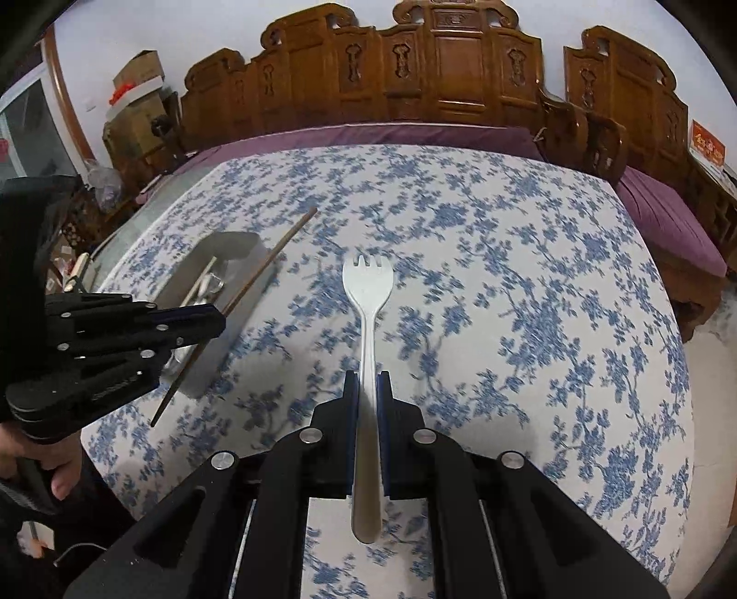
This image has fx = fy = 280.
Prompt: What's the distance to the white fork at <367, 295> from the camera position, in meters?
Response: 0.145

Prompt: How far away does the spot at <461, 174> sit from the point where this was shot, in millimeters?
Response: 450

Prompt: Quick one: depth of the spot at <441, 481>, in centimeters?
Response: 6.0

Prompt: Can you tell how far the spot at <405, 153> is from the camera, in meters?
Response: 0.532

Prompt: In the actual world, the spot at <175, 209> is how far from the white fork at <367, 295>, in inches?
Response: 28.4

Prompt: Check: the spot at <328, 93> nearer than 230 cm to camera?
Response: Yes

